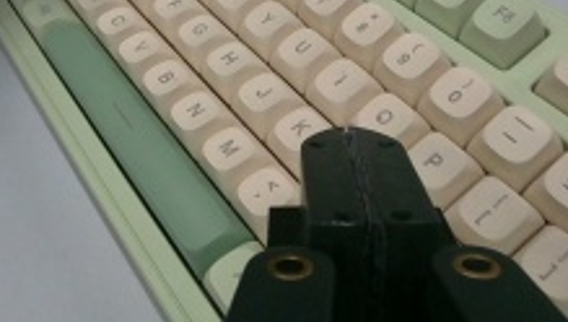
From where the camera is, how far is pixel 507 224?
0.420 ft

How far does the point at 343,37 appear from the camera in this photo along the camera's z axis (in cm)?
16.9

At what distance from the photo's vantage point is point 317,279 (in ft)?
0.22

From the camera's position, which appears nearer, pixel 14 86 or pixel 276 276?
pixel 276 276

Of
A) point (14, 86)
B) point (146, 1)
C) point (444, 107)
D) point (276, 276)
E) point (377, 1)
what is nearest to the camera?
point (276, 276)

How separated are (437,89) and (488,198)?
0.110 ft

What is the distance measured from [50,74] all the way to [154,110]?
48 mm

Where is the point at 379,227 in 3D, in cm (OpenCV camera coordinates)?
(1.3, 0.9, 7.4)

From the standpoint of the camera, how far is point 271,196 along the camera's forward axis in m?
0.15

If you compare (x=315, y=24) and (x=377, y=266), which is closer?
(x=377, y=266)

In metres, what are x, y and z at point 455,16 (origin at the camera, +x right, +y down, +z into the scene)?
(0.050, -0.042, 0.161)

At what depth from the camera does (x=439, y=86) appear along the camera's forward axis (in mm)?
149

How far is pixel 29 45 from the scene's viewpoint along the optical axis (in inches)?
8.33

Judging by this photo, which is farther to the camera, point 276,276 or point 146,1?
point 146,1

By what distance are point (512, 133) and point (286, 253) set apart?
8.7 cm

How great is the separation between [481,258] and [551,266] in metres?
0.06

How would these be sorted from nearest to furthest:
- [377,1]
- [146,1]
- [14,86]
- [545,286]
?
[545,286], [377,1], [146,1], [14,86]

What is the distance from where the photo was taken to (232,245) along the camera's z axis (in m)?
0.14

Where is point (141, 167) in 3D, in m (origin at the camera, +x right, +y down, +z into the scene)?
(-0.041, 0.002, 0.163)

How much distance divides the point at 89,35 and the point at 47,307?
0.10 meters

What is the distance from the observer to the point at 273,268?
6.9 cm

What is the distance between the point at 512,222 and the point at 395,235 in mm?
66

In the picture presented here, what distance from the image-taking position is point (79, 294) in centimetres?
17.5
